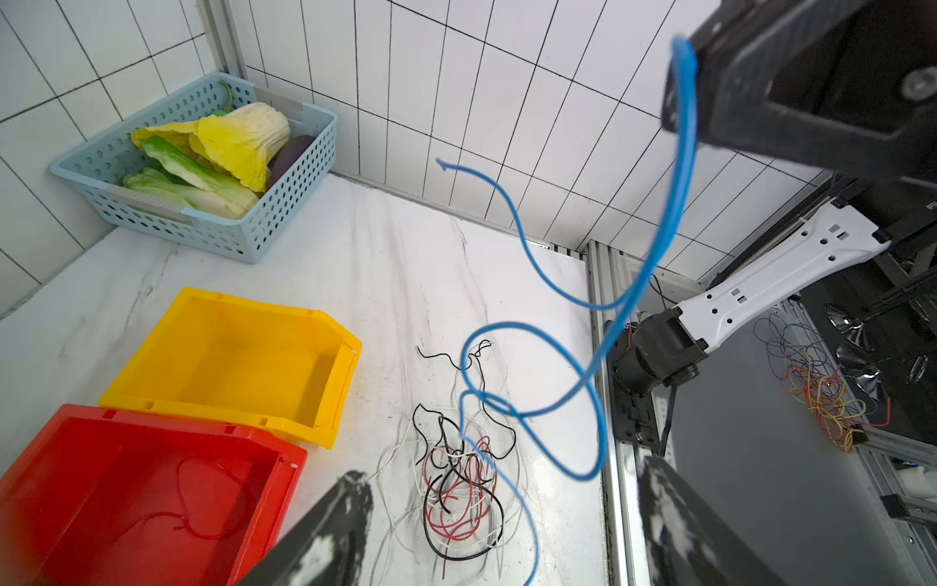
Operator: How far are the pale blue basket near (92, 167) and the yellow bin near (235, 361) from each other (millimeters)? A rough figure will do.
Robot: around 287 millimetres
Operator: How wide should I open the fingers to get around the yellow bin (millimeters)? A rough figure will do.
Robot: around 116 millimetres
